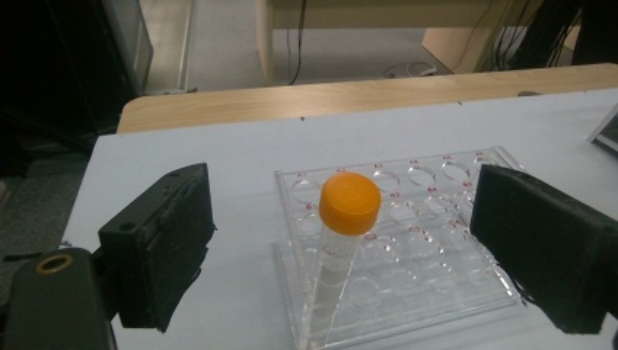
breadth of the orange cap near (350, 200): 0.020 meters
sensor-to-orange cap near (350, 200) distance: 0.106 meters
